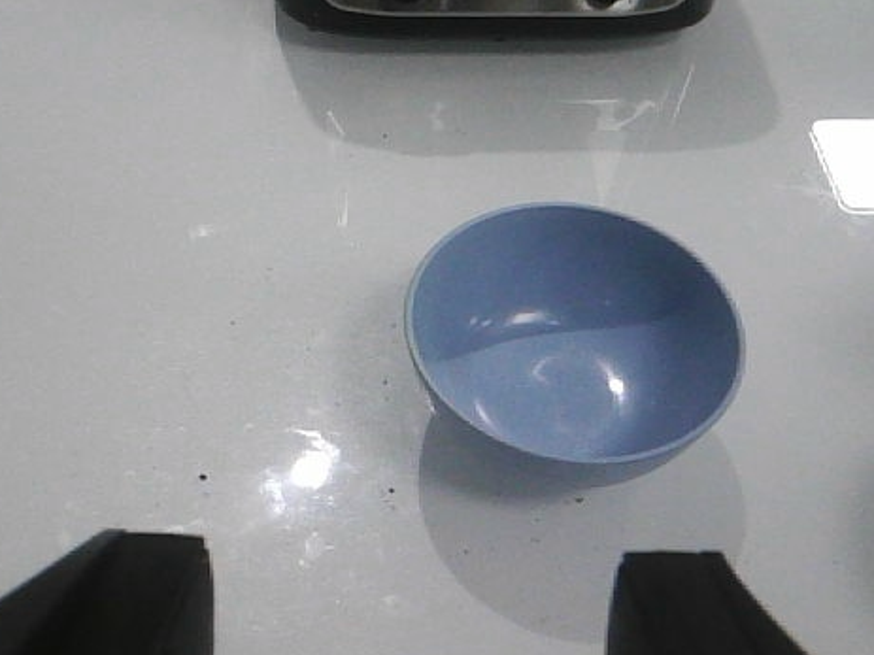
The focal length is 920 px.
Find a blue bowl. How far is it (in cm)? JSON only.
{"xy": [569, 331], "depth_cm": 43.2}
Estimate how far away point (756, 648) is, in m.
0.092
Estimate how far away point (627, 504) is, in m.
0.386
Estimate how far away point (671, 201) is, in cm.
49.5
